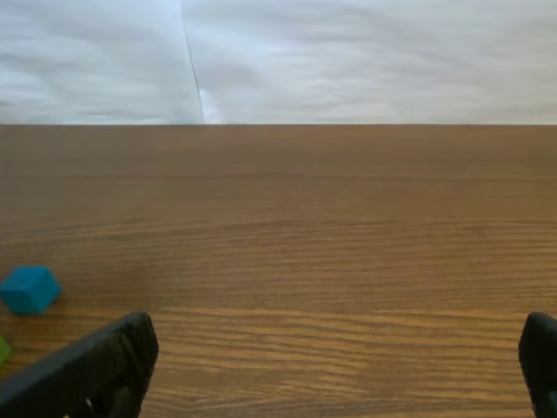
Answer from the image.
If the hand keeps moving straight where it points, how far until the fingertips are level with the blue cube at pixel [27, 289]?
About 15.3 cm, forward only.
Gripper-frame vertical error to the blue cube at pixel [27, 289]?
Go 11.8 cm down.
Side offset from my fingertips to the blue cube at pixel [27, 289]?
From here, 24.4 cm to the left.
